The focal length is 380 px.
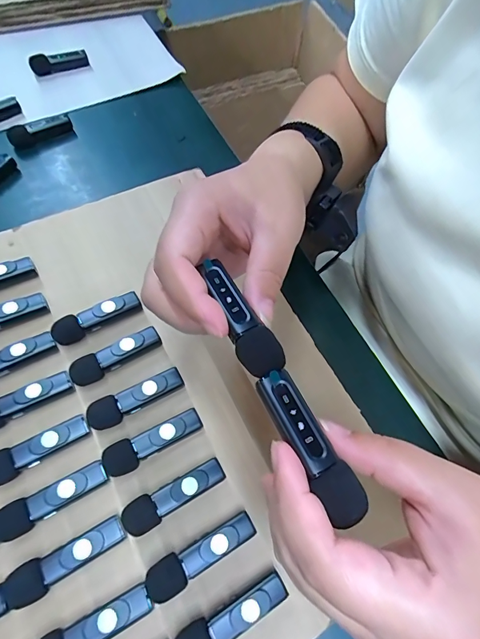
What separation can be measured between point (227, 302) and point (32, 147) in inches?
13.61

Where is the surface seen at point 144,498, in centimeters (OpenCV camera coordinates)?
(-5.7, 10.8, 23.1)

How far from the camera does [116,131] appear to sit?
41.5 cm

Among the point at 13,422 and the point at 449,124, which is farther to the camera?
the point at 13,422

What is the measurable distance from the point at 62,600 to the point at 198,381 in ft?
0.473

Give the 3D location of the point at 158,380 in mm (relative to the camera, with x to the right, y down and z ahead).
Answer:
(-56, 42, 260)

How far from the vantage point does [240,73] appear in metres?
0.740

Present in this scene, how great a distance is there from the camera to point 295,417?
0.520 ft

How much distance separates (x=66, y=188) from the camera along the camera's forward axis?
37.6cm

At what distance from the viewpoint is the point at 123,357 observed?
0.264 m

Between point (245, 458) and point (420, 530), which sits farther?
point (245, 458)

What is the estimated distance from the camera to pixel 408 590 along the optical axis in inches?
4.63

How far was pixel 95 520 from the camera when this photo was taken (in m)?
0.230

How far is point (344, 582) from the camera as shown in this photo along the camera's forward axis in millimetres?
120

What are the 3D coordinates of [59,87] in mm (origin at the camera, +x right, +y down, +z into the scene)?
(-218, -280, 460)

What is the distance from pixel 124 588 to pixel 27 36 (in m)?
0.618

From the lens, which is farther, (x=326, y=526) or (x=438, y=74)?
(x=438, y=74)

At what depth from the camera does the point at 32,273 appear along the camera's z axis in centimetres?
29.7

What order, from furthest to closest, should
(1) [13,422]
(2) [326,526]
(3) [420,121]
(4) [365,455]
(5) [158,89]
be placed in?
(5) [158,89] → (1) [13,422] → (3) [420,121] → (4) [365,455] → (2) [326,526]

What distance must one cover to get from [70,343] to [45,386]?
3.7cm

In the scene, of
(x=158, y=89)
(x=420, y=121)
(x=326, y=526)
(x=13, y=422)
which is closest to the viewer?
(x=326, y=526)

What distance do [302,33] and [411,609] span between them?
2.860ft

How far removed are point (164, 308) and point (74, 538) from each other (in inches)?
5.79
